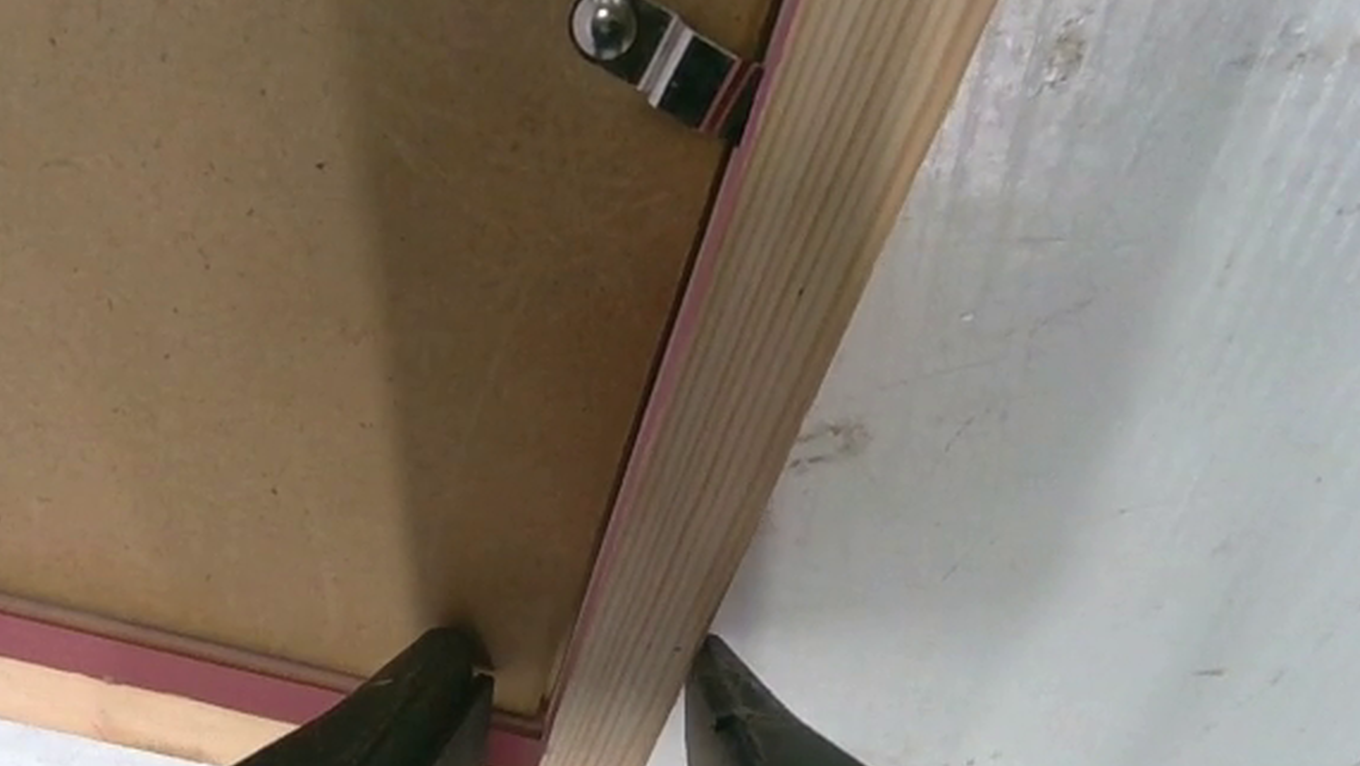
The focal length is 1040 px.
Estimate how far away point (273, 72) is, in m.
0.102
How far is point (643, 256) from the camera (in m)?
0.111
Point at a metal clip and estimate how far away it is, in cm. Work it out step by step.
Position in the image: (628, 32)
Opposite edges: (576, 4), (749, 111)
Size in the image = √((749 - 576)² + (111 - 4)²) = 203 px
Physical size ≈ 1.9 cm
Depth = focal length × physical size / size in the image = 1040 × 1.9 / 203 = 9.7 cm
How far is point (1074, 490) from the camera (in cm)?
13.6
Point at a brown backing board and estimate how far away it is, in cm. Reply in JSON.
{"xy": [151, 256], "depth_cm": 11.5}
